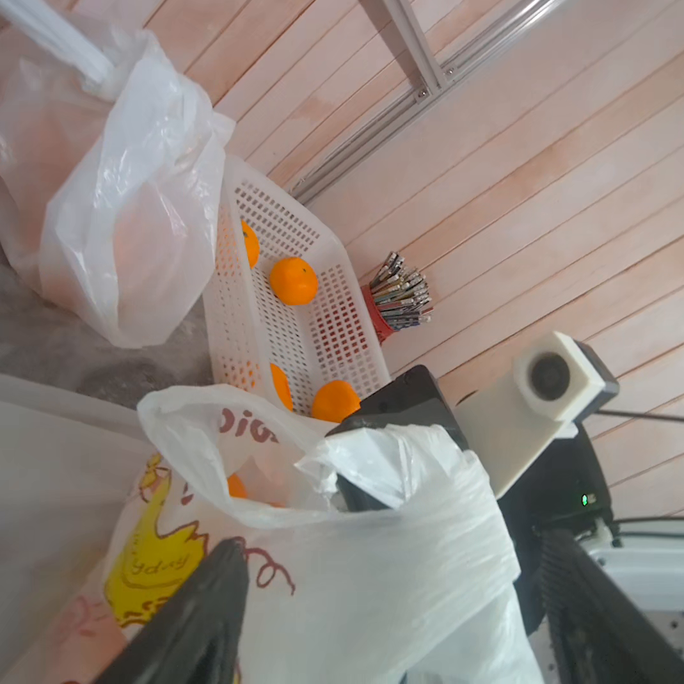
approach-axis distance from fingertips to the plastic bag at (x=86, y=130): 27 centimetres
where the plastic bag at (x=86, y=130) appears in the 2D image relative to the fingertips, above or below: above
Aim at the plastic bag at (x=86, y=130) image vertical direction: up
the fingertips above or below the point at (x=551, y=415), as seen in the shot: below
